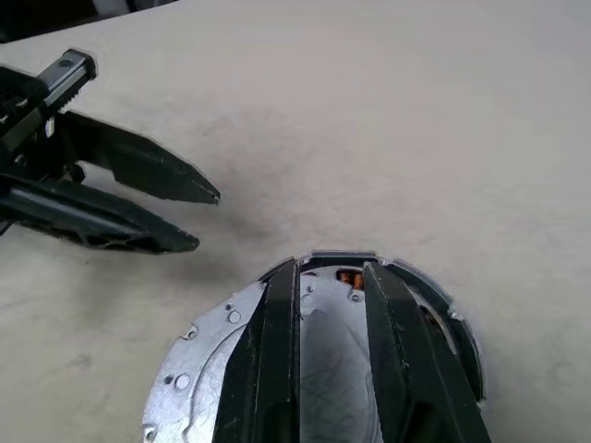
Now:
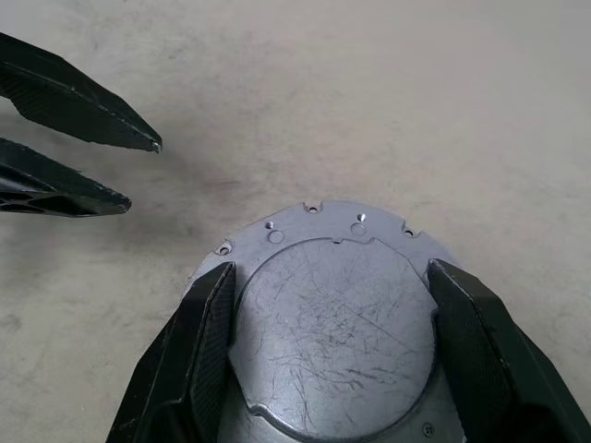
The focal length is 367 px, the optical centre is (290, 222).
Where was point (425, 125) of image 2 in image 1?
[423, 174]
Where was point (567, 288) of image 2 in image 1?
[566, 301]
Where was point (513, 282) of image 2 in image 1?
[517, 299]
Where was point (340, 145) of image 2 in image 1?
[352, 195]
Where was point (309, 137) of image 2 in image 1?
[325, 190]
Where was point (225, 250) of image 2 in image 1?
moved
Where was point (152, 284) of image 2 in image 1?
hidden
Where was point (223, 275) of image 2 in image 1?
on the gripper
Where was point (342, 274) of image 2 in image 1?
hidden
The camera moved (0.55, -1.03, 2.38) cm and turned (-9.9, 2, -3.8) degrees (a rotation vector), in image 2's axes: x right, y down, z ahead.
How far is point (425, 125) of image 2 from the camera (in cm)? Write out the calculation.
Match in image 1: (423, 174)
Lens distortion: small
With the camera's turn undone = (423, 174) rotated by (9.9, -2, 3.8) degrees = (418, 117)
Shift in y = 117 - 125 = -8 px, too small to triangulate
Depth ≈ 17.1 cm
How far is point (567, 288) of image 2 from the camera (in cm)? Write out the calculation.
Match in image 1: (566, 301)
Lens distortion: small
With the camera's turn undone = (566, 301) rotated by (9.9, -2, 3.8) degrees = (536, 252)
Shift in y = 252 - 288 = -36 px
Pixels from centre = 252 - 222 = 30 px
Depth = (focal length * move down - pixels from centre * move ahead) / shift = (367 * (-1.03) - 30 * 2.38) / (-36) = (-378.01 - 71.4) / (-36) = -449.41 / (-36) = 12.5 cm
